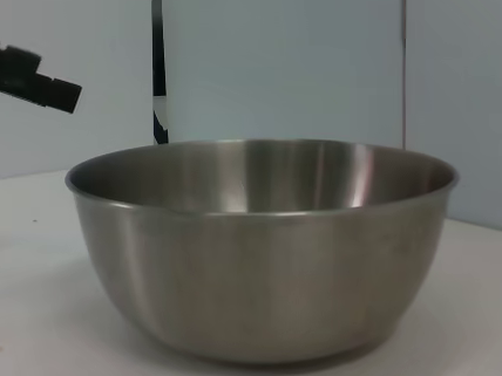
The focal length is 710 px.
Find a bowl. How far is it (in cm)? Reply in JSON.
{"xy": [263, 241], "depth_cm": 31.8}
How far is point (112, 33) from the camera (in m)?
0.94
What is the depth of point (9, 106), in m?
0.87
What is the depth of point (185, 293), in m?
0.34
